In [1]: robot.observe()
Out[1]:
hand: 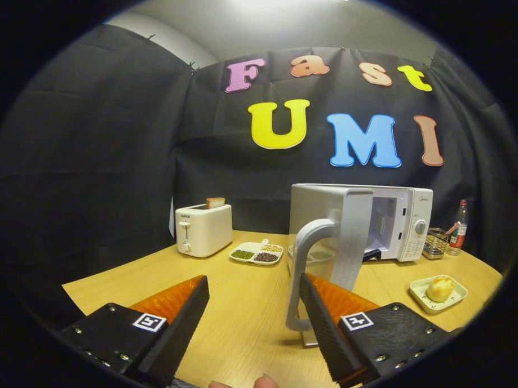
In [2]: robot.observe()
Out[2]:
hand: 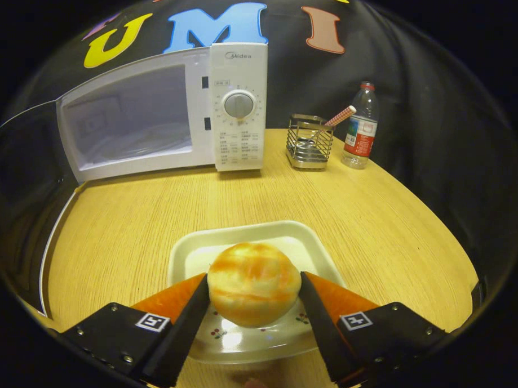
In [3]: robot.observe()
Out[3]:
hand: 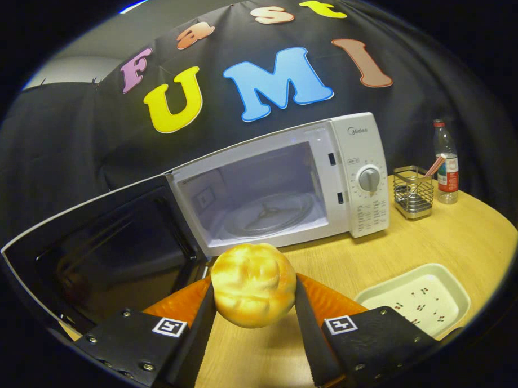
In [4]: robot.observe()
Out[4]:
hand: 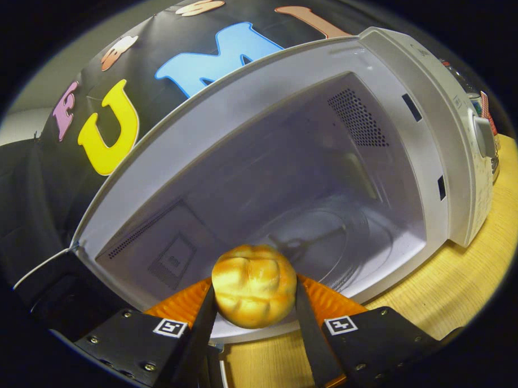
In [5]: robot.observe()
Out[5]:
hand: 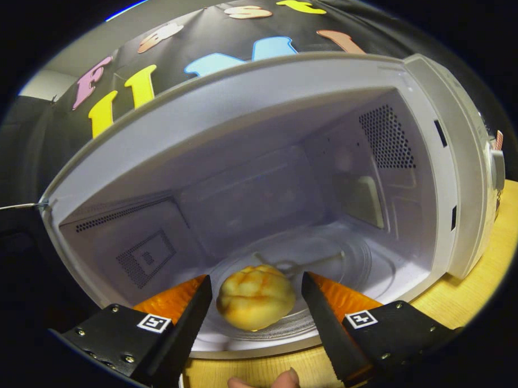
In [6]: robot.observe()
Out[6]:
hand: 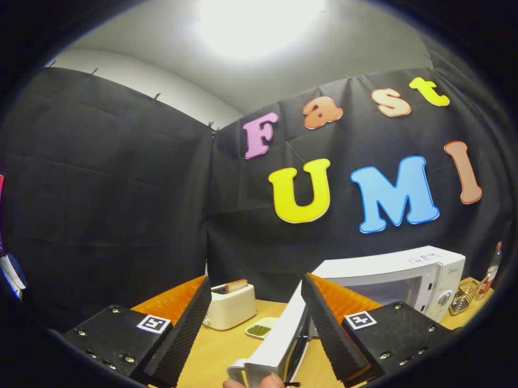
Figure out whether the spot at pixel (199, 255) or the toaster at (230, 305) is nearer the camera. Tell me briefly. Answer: Should be the toaster at (230, 305).
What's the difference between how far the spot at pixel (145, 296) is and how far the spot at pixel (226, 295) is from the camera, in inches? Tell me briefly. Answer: Around 5.8in, I think.
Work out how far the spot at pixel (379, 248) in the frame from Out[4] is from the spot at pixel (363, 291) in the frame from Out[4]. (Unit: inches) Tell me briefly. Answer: About 2.4in.
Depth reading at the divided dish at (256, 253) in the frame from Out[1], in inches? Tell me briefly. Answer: 21.6in or so.
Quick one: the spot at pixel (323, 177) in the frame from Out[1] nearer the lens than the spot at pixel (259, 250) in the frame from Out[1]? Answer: no
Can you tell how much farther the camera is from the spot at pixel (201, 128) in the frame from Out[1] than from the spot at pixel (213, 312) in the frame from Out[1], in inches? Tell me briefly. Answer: Around 26.8in, I think.
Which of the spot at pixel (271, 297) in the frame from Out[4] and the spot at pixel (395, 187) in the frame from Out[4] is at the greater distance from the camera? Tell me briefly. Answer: The more distant is the spot at pixel (395, 187) in the frame from Out[4].
